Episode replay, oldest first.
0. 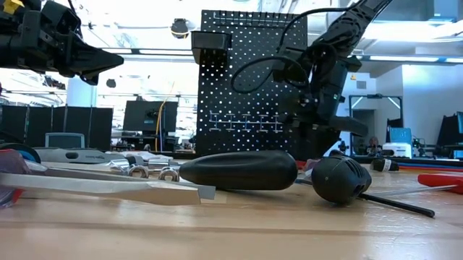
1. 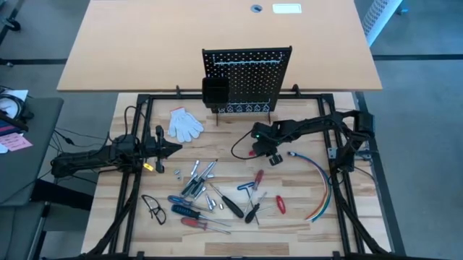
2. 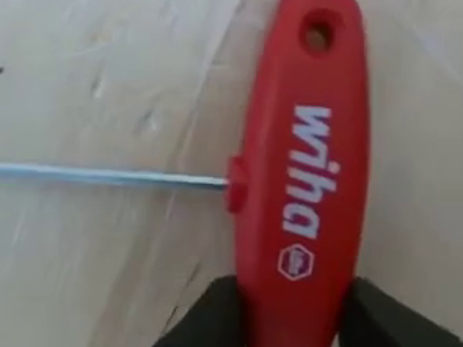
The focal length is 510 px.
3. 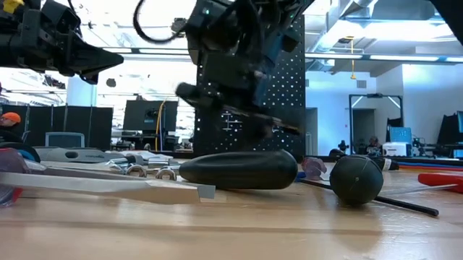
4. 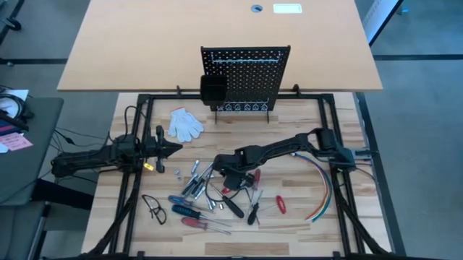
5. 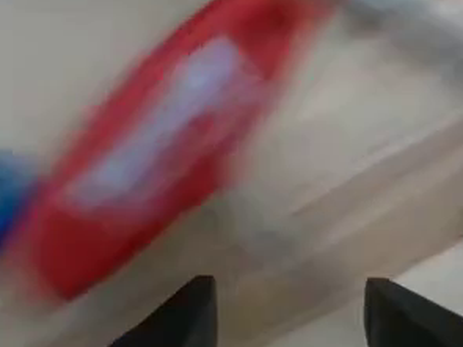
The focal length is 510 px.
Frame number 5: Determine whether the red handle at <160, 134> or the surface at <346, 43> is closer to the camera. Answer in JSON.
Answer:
{"answer": "red handle at <160, 134>"}
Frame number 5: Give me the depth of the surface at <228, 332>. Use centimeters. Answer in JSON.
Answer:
{"answer_cm": 11}
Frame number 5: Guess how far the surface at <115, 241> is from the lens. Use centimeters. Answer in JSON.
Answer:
{"answer_cm": 10}
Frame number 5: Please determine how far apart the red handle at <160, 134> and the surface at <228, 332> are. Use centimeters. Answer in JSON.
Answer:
{"answer_cm": 5}
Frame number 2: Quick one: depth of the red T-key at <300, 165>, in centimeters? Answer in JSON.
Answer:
{"answer_cm": 9}
